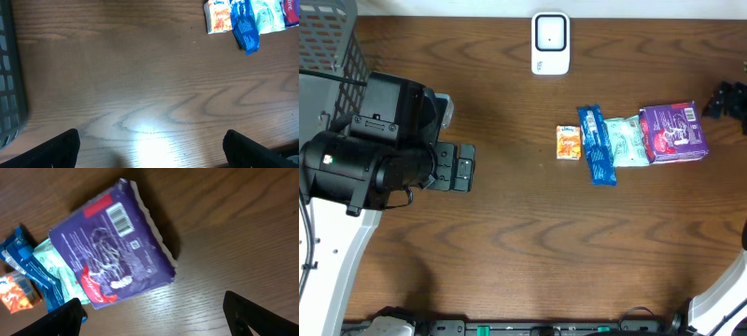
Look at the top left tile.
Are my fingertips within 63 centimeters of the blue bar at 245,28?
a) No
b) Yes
b
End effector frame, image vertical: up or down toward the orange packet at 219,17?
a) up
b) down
a
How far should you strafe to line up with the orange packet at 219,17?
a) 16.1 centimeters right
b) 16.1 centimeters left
a
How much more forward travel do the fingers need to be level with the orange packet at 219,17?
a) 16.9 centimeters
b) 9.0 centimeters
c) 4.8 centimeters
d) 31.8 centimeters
d
